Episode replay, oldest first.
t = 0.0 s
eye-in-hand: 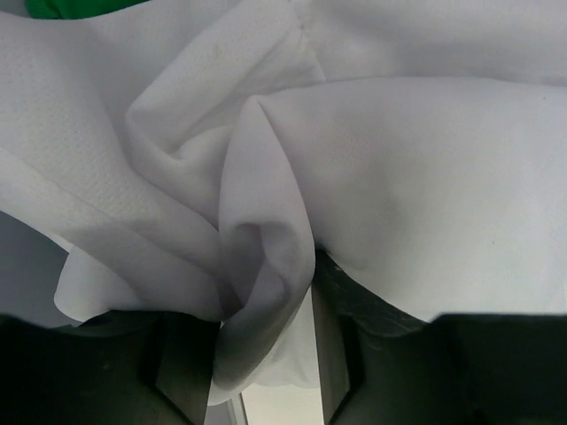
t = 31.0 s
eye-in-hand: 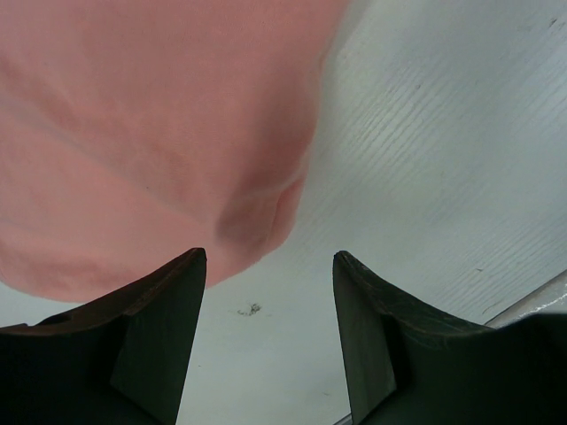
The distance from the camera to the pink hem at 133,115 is 163 millimeters.
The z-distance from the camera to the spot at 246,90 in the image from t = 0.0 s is 126 millimeters.
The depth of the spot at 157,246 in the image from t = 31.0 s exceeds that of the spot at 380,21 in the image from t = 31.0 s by 69 millimeters.
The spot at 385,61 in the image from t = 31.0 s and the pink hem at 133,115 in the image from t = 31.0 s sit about 117 millimeters from each other.
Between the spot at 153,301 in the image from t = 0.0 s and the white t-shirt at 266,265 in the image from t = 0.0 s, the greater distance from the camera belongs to the white t-shirt at 266,265 in the image from t = 0.0 s.
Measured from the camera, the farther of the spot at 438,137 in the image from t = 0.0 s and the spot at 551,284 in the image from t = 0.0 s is the spot at 551,284 in the image from t = 0.0 s.
